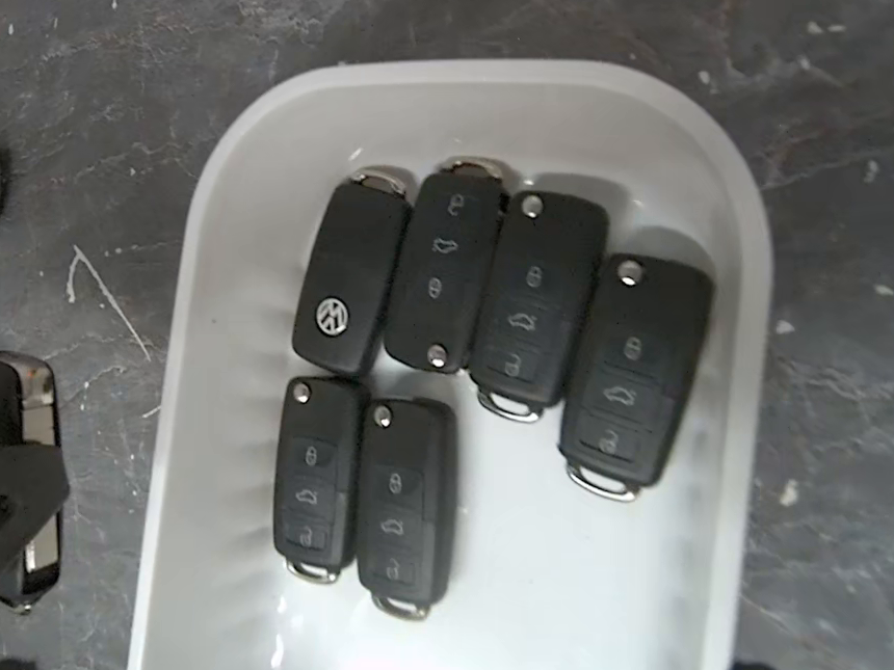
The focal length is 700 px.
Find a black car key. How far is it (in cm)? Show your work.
Location: (652, 295)
Edge pixels: (599, 494), (664, 260)
Size in the image = sqrt((664 - 599)^2 + (494 - 260)^2) = 243 px
Actual size: about 7.0 cm
Distance from the camera = focal length * actual size / size in the image = 700 * 7.0 / 243 = 20.2 cm
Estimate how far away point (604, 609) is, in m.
0.219
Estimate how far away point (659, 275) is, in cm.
20.4
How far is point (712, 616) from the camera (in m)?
0.152
